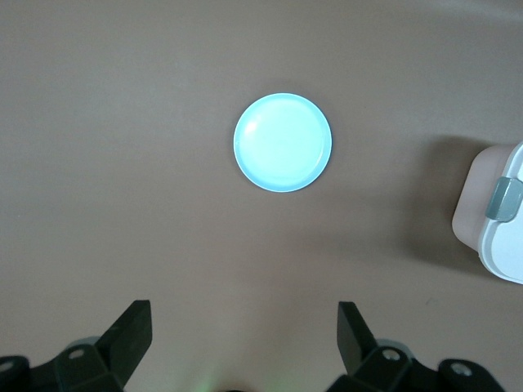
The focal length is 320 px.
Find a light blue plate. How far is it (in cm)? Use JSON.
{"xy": [282, 134], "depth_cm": 60.4}
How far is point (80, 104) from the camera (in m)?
0.618
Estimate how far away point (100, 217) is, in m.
0.656
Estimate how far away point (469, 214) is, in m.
0.553
